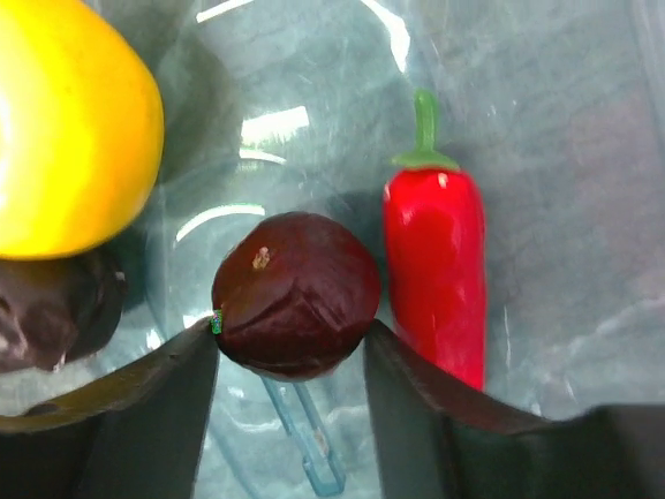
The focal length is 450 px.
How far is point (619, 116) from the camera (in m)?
0.14
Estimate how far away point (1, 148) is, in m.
0.11
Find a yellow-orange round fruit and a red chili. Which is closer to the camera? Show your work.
Yellow-orange round fruit: at (31, 127), depth ≈ 10.5 cm
Red chili: at (435, 265), depth ≈ 13.3 cm
Comparison: 10.5 < 13.3
Closer to the camera: yellow-orange round fruit
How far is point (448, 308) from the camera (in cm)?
13.7
